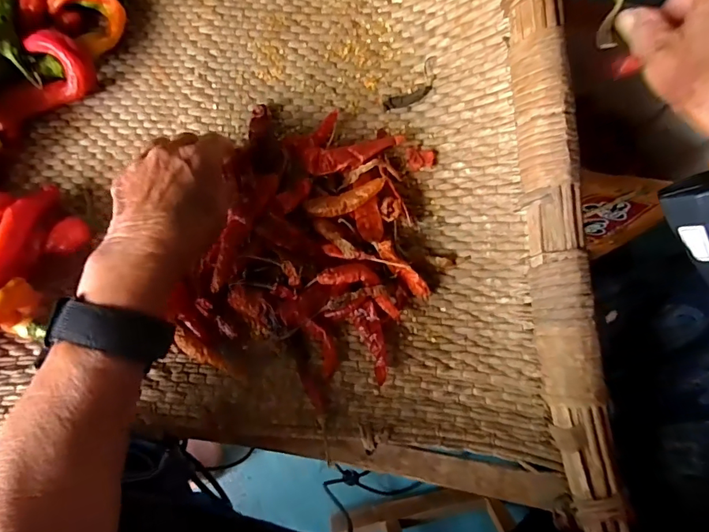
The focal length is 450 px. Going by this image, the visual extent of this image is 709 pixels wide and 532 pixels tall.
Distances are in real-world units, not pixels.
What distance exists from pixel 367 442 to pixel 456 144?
0.830 feet

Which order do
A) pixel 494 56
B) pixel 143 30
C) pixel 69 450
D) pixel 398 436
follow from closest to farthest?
pixel 69 450, pixel 398 436, pixel 494 56, pixel 143 30

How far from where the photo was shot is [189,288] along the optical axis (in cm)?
36.7

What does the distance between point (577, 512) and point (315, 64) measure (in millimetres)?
420

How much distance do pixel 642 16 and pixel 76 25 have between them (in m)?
0.47

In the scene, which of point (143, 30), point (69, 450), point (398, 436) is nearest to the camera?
point (69, 450)

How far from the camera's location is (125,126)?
16.08 inches

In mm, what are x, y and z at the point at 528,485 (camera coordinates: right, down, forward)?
(122, 154, 320)

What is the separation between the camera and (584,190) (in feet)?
1.81

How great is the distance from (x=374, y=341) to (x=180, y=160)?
19.0cm

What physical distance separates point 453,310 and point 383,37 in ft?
0.90

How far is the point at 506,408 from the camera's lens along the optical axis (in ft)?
1.10

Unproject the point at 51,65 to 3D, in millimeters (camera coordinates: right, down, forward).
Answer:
(-266, -176, 398)

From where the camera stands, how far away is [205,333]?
0.35 metres

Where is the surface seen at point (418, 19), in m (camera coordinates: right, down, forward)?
(0.061, -0.235, 0.435)

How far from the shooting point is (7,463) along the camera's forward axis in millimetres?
223

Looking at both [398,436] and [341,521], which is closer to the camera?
[398,436]

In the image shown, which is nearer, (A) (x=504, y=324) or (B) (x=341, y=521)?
(A) (x=504, y=324)

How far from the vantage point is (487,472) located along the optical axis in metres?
0.33

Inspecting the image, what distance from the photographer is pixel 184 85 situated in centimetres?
41.7

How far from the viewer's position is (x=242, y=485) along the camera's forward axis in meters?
0.67

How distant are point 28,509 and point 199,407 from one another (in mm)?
121
